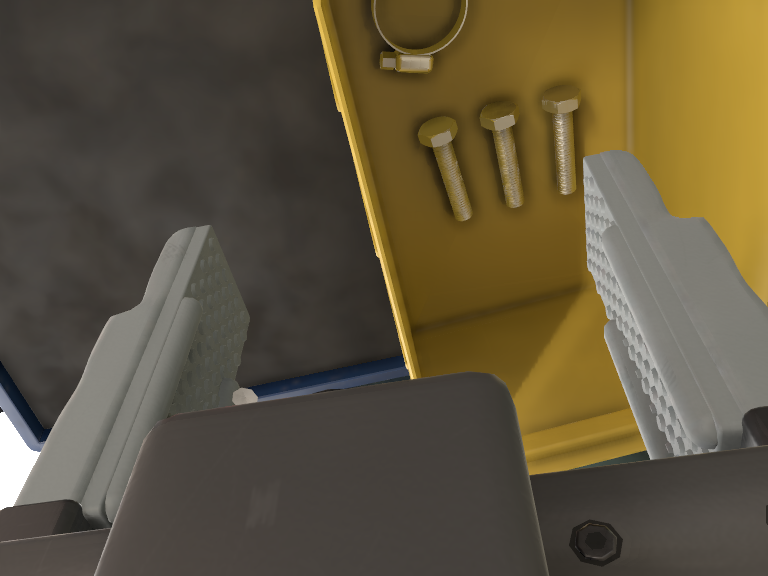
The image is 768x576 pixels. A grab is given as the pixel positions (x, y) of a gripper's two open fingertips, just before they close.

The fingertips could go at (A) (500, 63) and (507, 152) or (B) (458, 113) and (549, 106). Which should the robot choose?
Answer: A

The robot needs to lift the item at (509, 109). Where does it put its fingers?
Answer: [[494, 80], [497, 139]]

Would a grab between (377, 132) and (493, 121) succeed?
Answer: No

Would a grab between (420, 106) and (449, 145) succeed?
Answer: Yes

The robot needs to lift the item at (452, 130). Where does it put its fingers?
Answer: [[427, 99], [443, 153]]

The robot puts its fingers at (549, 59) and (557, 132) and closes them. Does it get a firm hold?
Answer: Yes

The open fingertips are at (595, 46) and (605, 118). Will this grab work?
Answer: No

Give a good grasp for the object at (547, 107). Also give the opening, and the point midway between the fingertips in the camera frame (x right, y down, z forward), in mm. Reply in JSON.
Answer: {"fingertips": [[543, 49], [564, 140]], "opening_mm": 50, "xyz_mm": [84, -95, 344]}

